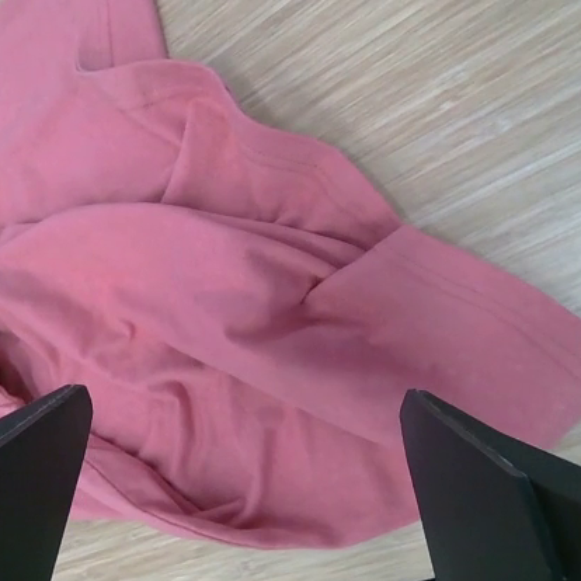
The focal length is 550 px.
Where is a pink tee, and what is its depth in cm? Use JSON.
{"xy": [83, 218], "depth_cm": 30.6}
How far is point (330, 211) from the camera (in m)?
0.26
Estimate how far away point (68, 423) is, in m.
0.13
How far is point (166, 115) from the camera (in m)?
0.28
